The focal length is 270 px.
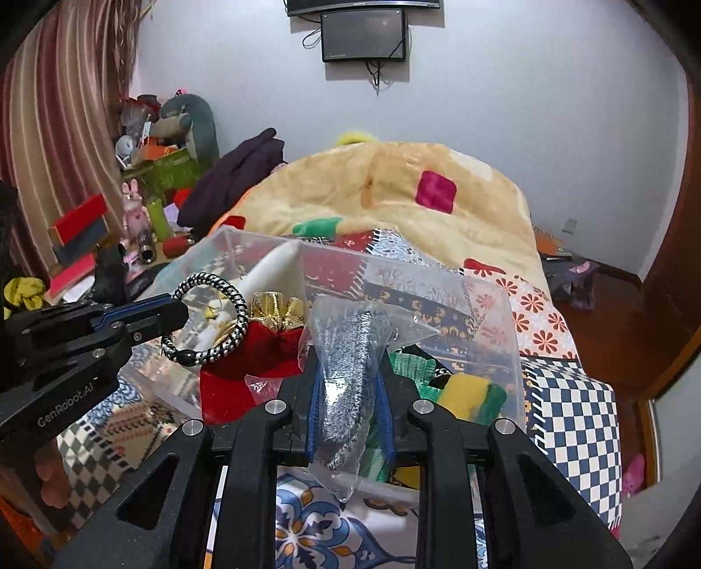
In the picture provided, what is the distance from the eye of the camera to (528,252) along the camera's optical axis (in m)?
0.478

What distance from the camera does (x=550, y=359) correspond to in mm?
263

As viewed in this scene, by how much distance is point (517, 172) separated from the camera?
43.00 inches

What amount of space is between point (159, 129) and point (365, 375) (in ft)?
6.276

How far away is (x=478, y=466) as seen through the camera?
6.2 centimetres

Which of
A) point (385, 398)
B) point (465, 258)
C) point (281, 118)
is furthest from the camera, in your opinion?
point (281, 118)

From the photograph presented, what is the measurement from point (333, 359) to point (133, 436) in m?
0.191

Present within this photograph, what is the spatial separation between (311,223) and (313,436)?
17.71 inches

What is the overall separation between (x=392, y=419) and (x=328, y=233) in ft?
1.306

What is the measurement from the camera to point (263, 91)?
1160mm

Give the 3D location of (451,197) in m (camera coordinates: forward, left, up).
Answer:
(0.528, -0.234, 0.200)

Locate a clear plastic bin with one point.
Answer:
(495, 315)

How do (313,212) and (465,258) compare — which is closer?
(465,258)

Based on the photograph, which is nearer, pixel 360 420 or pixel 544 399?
pixel 360 420

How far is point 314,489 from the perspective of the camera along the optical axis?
0.139 metres

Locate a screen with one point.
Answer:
(363,34)

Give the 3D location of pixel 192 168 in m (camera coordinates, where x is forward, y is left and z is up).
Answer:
(1.343, 0.908, 0.740)

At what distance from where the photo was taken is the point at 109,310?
0.363 ft

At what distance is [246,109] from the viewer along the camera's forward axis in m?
1.248
